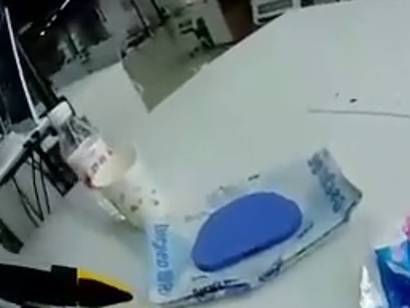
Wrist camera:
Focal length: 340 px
- From where this photo was taken, how far away is the paper cup located at column 130, row 189? Answer in a sentence.
- It's roughly 14.9 inches from the lens.
- Could you figure out which of the spot at pixel column 58, row 83 and the spot at pixel column 332, row 61 is farther away? Answer in a sentence.
- The spot at pixel column 58, row 83 lies farther out.
- For this image, determine the depth of the spot at pixel column 278, row 206. Tell me briefly.
- Around 12.0 inches.
- Tell me how far it is between the spot at pixel column 332, row 61 and the spot at pixel column 278, row 206. Tell me briefly.
- Looks like 13.8 inches.
- What's the camera depth reading for the spot at pixel column 399, row 5? Tell me briefly.
- 26.7 inches from the camera.
- The spot at pixel column 233, row 88 to the paper cup located at column 130, row 189, how far? Tell me briefly.
- Roughly 13.6 inches in a straight line.
- How far does the camera sit from the spot at pixel column 343, row 124? Tell me briefly.
- Looks like 14.8 inches.
